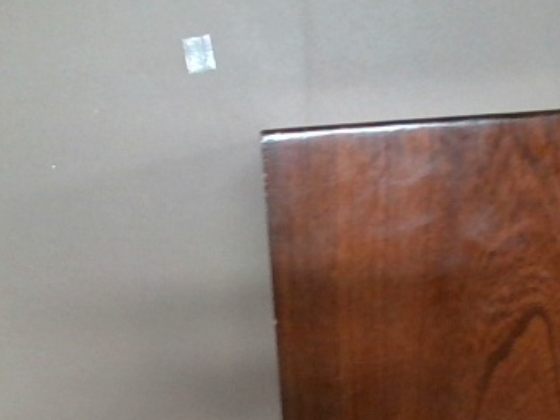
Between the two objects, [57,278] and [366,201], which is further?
[57,278]

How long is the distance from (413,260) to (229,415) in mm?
311

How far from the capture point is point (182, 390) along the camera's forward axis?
59.5cm

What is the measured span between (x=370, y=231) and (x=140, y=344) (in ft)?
1.024

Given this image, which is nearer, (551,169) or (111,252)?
(551,169)

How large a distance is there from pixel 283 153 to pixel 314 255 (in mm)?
62

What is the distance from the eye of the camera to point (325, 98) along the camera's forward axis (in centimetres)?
56.9

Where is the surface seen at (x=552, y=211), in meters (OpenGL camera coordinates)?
(0.158, -0.001, -0.369)

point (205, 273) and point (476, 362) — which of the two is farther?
point (205, 273)

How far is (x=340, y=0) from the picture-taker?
1.844 feet

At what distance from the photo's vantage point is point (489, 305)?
14.72 inches

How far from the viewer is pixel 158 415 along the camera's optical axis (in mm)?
598

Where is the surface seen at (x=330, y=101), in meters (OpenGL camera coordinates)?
(0.044, 0.094, -0.570)

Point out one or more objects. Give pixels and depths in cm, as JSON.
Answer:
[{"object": "box", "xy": [489, 373], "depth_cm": 37.8}]

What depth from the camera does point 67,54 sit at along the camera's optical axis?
0.568m

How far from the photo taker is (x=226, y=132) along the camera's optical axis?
1.880ft

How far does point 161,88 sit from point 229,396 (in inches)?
11.59

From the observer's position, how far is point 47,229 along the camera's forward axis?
22.92 inches
